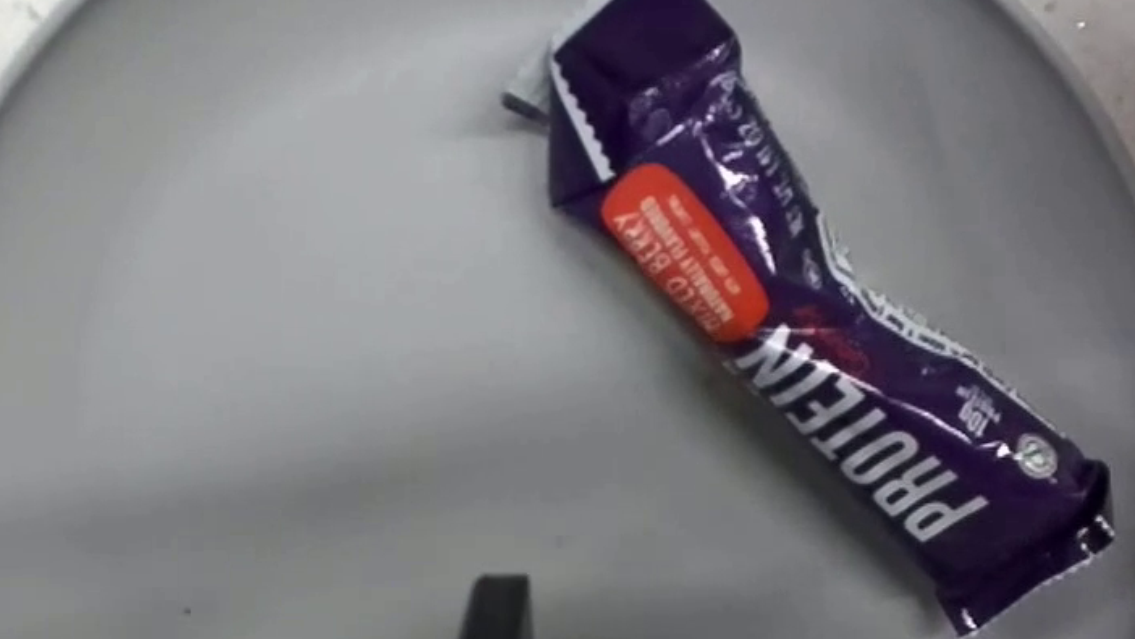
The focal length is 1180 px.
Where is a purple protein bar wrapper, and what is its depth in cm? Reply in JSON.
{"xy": [830, 337], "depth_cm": 22.1}
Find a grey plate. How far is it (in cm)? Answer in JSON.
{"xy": [230, 447], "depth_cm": 25.1}
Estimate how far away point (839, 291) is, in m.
0.23
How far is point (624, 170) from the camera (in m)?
0.21
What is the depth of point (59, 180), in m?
0.23
